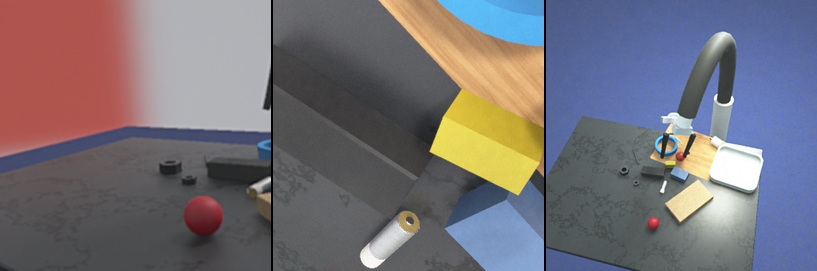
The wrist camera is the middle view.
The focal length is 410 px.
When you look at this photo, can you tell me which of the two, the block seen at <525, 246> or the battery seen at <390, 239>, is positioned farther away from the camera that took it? The battery
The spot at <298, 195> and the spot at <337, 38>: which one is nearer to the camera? The spot at <337, 38>
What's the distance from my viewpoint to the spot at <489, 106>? ~168 millimetres
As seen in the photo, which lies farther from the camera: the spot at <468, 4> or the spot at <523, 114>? The spot at <523, 114>
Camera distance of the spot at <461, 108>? ~162 millimetres
